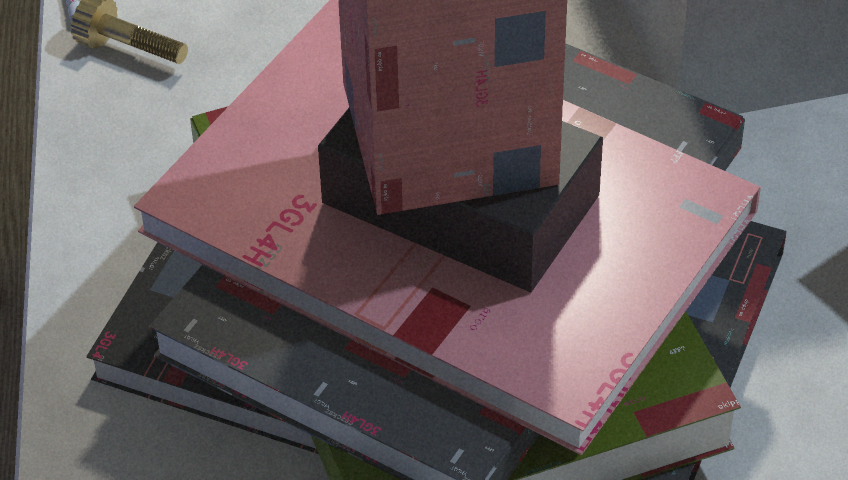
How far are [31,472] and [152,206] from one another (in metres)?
0.115

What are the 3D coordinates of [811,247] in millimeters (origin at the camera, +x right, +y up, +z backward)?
(162, -3, -967)

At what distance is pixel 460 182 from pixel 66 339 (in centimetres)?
20.4

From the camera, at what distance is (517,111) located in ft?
2.650

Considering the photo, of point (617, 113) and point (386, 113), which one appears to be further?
point (617, 113)

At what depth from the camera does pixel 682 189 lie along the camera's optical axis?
2.907 ft

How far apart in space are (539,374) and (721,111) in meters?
0.165

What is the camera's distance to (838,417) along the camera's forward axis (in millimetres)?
910

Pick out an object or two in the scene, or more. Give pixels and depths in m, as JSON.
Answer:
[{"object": "book", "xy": [432, 297], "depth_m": 0.854}]

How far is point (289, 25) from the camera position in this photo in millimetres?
1058

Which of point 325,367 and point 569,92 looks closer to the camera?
point 325,367

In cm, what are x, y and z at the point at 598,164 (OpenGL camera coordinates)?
(6.6, 2.8, -86.7)

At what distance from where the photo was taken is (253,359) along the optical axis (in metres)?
0.855

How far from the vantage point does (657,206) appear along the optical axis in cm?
88.1

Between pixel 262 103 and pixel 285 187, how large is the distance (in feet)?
0.152

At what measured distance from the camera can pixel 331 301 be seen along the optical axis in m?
0.853

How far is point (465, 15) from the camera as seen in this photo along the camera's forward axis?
2.517 feet

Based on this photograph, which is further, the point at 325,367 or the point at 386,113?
the point at 325,367
